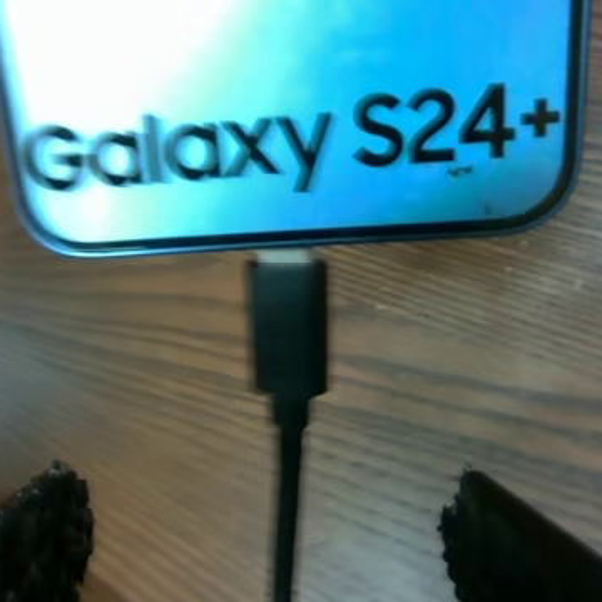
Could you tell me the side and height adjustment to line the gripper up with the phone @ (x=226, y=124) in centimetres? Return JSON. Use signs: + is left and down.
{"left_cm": 0.7, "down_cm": -6.3}

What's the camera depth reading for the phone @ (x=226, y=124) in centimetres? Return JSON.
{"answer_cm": 6.9}

